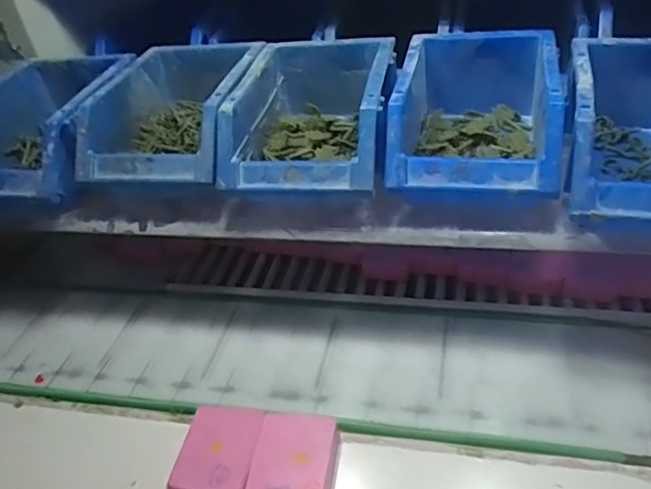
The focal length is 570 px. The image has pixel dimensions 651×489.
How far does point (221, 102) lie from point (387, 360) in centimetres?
24.3

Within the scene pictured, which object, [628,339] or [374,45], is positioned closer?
[628,339]

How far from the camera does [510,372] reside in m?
0.434

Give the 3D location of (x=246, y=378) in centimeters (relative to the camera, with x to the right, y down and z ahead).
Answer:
(-6.3, 10.7, 46.5)

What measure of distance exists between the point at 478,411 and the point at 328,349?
130 millimetres

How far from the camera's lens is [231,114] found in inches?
17.42

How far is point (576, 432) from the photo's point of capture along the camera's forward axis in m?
0.386

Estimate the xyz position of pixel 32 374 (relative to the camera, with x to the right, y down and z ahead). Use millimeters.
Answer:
(-249, 111, 500)

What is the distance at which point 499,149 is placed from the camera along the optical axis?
46.7cm

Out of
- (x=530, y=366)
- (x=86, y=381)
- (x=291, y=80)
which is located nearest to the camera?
(x=530, y=366)

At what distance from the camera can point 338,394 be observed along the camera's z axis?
1.441 ft

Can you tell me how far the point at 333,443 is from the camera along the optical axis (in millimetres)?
403

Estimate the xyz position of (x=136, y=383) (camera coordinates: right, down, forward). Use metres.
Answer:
(-0.154, 0.113, 0.477)

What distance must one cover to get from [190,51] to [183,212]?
178 mm

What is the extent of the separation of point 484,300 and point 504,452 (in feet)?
0.497

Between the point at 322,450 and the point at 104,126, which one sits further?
the point at 104,126

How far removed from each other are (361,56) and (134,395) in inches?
13.74

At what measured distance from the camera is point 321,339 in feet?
1.597

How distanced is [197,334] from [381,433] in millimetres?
189

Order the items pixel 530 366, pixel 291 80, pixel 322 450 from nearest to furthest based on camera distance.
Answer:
1. pixel 322 450
2. pixel 530 366
3. pixel 291 80

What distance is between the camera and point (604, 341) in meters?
0.447

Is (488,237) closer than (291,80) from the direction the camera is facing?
Yes

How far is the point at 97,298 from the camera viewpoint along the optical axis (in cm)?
56.5
